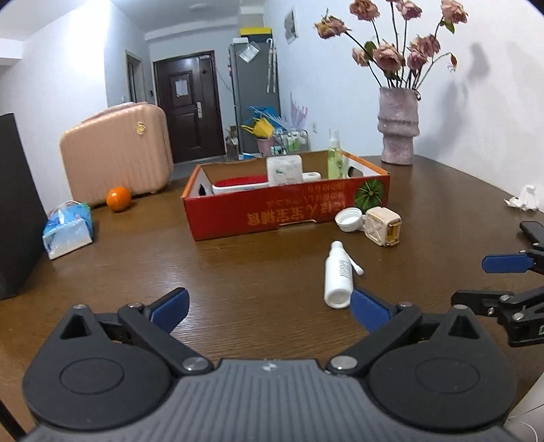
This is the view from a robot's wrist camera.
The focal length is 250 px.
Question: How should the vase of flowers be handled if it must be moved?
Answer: Gently, upright, gripping the vase body.

Question: Give me the depth of the white cap at pixel (348, 219).
Answer: Roughly 13.9 in.

Question: At what distance from the camera does the pink suitcase at pixel (115, 153) appear?
Answer: Somewhere near 20.7 in.

Question: What's the z-distance of the brown worktop at pixel (238, 272) from the camera?
Answer: The brown worktop at pixel (238, 272) sits about 11.7 in away.

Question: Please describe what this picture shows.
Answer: The picture shows a brown tabletop holding a reddish box of assorted items, a vase of flowers and several small objects, with dark gripper parts in the foreground and a door in the background.

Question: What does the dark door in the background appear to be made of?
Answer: The door appears to be made of wood.

Question: I'm trying to figure out if the red carton at pixel (285, 213) or the white bottle at pixel (338, 277) is closer to the camera. Which?
Answer: The white bottle.

